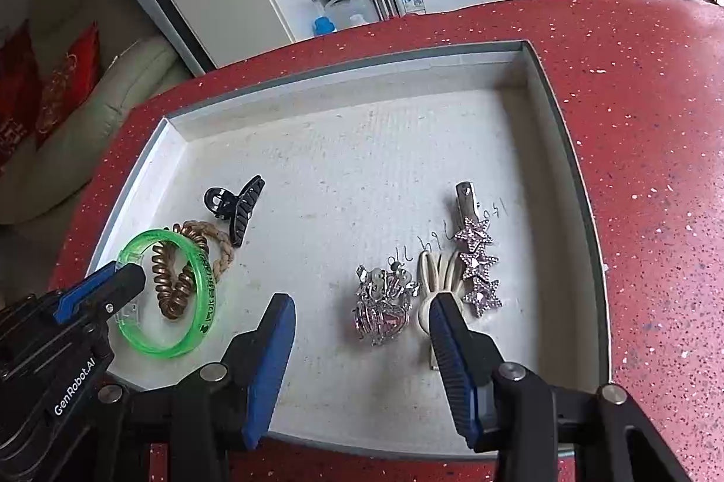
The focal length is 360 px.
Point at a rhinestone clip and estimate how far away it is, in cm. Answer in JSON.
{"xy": [383, 312], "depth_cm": 14.8}
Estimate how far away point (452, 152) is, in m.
0.194
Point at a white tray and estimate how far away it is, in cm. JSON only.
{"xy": [347, 71], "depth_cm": 22.2}
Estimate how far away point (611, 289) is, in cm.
12.9
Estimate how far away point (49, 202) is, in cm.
85.2
